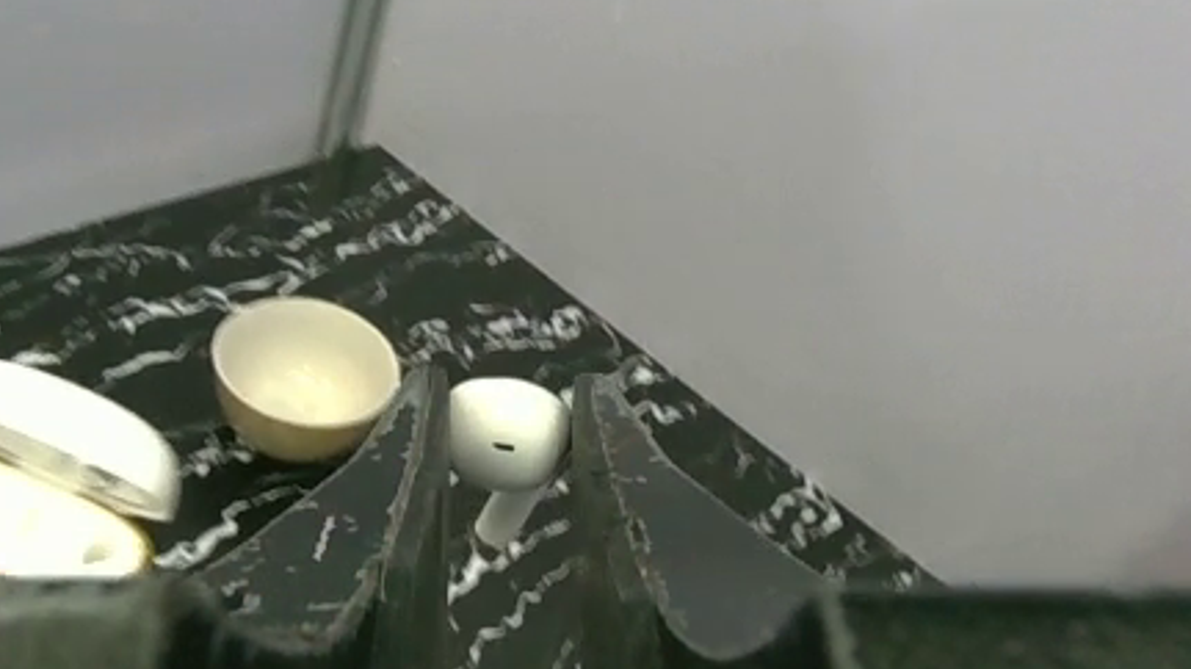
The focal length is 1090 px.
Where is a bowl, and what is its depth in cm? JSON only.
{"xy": [302, 366], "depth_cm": 70.2}
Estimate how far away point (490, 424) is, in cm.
14.3
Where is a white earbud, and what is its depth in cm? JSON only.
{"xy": [509, 424], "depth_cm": 14.2}
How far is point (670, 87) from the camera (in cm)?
79.9
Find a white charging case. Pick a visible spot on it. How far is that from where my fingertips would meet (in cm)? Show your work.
Where the fingertips would meet: at (512, 396), depth: about 14.9 cm
White charging case: at (31, 421), depth: about 19.8 cm
Ahead = object depth - fingertip depth = 19.8 - 14.9 = 4.9 cm
Right of the fingertips: about -8.9 cm
Down from the fingertips: about 1.1 cm
Distance = sqrt(ahead^2 + right^2 + down^2) = sqrt(4.9^2 + (-8.9)^2 + 1.1^2) = 10.2 cm
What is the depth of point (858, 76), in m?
0.70
